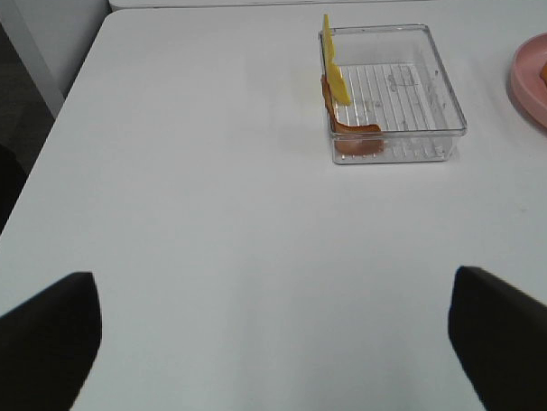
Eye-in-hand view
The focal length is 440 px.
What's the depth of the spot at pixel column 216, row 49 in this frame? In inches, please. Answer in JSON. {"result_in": 23.8}
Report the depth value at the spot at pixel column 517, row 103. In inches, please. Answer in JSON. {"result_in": 20.4}
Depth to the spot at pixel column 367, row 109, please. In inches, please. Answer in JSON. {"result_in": 20.5}
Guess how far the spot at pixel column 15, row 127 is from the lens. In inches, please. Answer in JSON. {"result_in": 63.7}
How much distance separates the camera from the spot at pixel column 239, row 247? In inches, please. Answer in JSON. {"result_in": 16.2}
